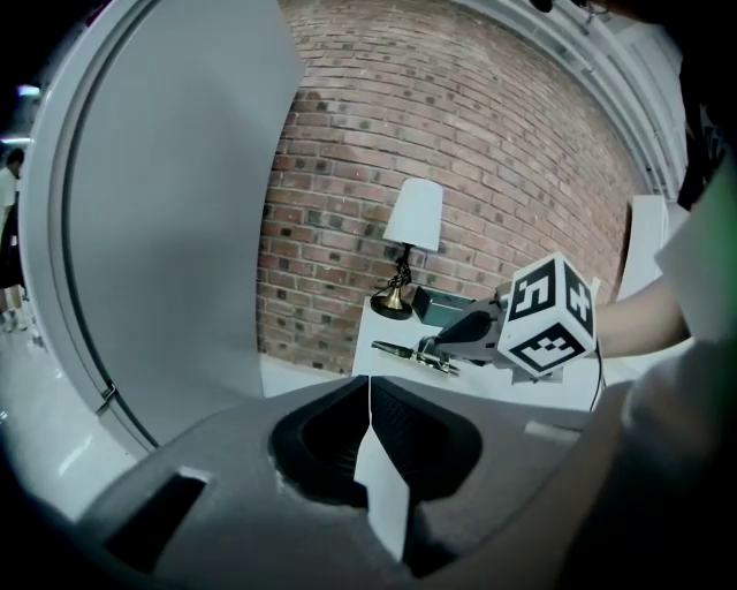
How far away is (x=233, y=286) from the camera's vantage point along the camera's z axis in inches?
16.36

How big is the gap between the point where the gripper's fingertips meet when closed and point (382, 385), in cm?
1.9

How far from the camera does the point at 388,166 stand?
1.611ft

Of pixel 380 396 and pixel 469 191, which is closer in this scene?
pixel 380 396

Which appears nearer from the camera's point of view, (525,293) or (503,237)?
(525,293)

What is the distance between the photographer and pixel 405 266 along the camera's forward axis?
49.5 cm

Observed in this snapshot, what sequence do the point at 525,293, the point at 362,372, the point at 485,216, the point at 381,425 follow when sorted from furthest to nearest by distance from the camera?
the point at 485,216 → the point at 362,372 → the point at 525,293 → the point at 381,425

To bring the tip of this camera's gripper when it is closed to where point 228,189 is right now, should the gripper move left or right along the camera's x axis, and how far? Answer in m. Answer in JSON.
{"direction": "left", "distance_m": 0.330}

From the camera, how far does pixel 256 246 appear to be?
48.5 cm

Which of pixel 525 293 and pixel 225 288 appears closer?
pixel 525 293

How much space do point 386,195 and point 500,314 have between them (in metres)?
0.494

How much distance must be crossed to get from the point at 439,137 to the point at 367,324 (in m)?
0.656

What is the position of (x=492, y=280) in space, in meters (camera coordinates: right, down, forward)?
(0.485, -0.046, 0.600)

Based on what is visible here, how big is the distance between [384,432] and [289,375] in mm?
794

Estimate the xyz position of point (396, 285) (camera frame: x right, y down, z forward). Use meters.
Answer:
(0.082, -0.021, 0.508)

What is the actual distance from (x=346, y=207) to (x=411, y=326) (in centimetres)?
42.3

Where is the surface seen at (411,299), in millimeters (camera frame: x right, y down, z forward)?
(155, 25, 621)

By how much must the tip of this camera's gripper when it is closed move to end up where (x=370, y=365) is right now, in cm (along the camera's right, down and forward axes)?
(-0.6, 7.2, 17.1)

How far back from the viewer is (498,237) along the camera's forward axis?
0.551 meters

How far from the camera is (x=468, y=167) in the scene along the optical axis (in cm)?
48.1

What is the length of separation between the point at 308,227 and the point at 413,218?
35.1cm

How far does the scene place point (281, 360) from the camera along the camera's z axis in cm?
72.0

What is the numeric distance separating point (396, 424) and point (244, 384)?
72.8cm

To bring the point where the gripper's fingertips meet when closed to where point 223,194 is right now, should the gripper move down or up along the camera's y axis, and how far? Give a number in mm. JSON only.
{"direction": "up", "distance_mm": 274}

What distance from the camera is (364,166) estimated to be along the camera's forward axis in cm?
49.2

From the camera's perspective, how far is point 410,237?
41.9 centimetres

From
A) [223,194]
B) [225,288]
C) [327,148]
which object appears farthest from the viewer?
[327,148]
